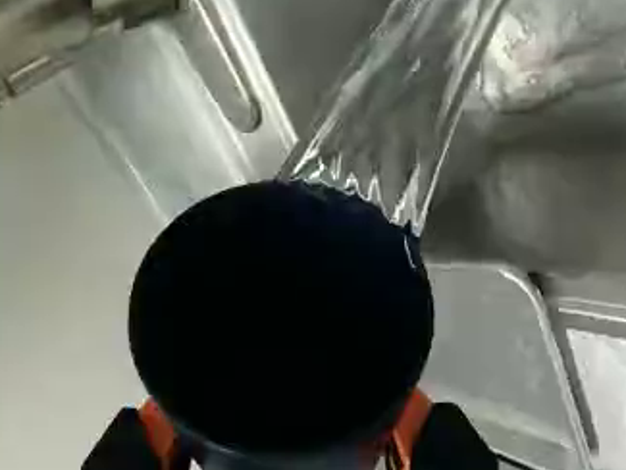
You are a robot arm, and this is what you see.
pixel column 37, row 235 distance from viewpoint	0.418 meters.
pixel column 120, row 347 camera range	0.467 meters.
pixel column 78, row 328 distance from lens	0.440 meters.
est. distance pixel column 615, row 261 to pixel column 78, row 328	0.452 meters.
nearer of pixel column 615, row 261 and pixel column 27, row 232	Pixel column 615, row 261.
